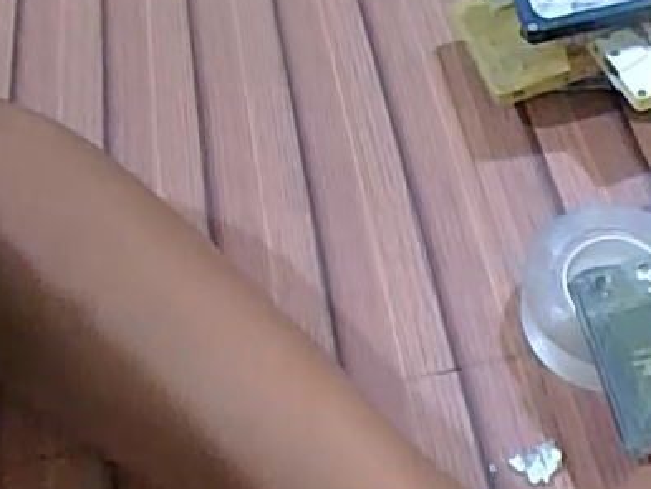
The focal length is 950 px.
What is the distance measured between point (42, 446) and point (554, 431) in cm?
18.0

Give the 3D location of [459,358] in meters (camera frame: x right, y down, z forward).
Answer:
(0.051, 0.043, 0.360)

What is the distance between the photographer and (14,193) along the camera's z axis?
337 millimetres

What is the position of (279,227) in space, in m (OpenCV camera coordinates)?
(-0.019, -0.007, 0.408)

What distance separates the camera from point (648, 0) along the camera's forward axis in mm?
384

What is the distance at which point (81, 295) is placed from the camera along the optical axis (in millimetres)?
318

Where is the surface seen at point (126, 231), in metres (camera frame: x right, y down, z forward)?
(-0.068, -0.005, 0.338)

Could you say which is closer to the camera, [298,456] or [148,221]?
[298,456]

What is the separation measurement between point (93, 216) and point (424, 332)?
0.13m

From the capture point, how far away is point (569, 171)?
405mm

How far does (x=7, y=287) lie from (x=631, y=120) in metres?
0.26

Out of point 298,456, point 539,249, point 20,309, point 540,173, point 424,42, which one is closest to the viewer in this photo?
point 298,456

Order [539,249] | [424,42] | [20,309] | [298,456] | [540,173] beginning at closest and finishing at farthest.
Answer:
[298,456] → [20,309] → [539,249] → [540,173] → [424,42]

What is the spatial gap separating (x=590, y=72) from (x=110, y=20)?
0.822ft

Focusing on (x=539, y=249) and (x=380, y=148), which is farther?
(x=380, y=148)

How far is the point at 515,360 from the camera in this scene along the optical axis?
1.173ft

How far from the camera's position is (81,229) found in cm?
33.5

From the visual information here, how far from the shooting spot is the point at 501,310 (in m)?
0.37

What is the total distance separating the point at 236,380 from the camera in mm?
304

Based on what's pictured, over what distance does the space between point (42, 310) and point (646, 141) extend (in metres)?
0.26

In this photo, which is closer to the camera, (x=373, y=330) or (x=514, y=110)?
(x=373, y=330)

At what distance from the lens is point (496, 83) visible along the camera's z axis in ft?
1.37
